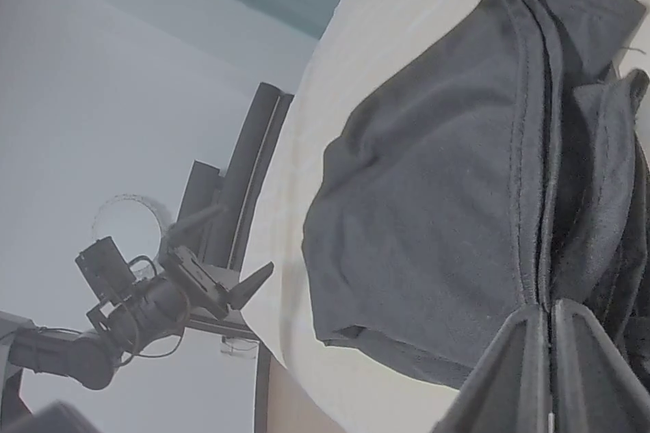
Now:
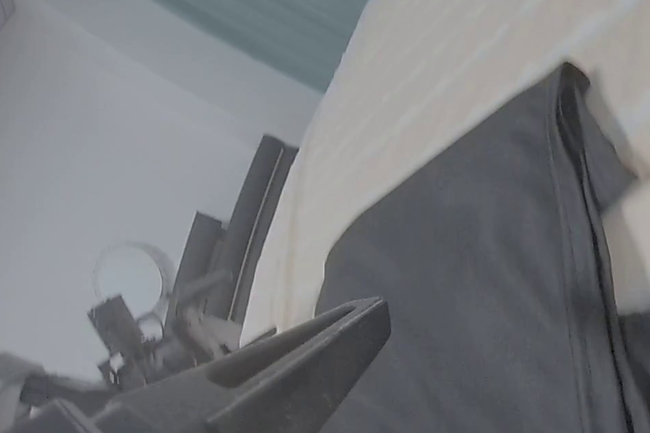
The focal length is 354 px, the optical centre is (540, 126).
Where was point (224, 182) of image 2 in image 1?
[222, 132]
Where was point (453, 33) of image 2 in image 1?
out of view
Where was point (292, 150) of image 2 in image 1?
[289, 96]
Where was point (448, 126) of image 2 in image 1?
[466, 11]
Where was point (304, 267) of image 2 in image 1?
[306, 185]
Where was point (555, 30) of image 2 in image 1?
out of view
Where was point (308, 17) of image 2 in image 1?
out of view
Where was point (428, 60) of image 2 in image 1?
out of view
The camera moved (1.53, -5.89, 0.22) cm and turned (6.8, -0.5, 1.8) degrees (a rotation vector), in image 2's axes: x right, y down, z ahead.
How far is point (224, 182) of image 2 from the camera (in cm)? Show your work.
In image 1: (222, 132)
Lens distortion: too large to triangulate
Estimated depth ≈ 187.7 cm
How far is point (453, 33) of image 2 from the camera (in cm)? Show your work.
In image 1: out of view, so can't triangulate
Estimated depth ≈ 38.3 cm
